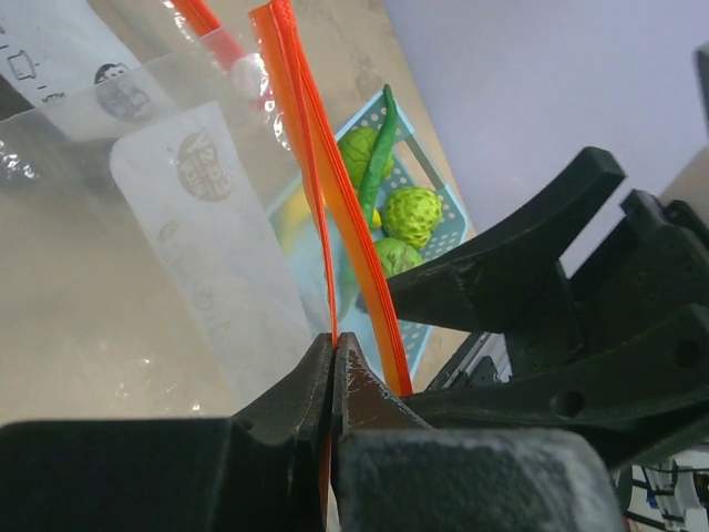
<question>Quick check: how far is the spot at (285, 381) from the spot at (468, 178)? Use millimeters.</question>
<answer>756mm</answer>
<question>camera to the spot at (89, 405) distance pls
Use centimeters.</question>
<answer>28.4cm</answer>
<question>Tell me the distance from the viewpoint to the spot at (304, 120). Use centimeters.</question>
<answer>9.2cm</answer>
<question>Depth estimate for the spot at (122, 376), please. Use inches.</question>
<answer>11.9in</answer>
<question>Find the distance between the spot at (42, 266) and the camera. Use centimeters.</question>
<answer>28.3cm</answer>
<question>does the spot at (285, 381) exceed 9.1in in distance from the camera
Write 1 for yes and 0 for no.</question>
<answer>0</answer>
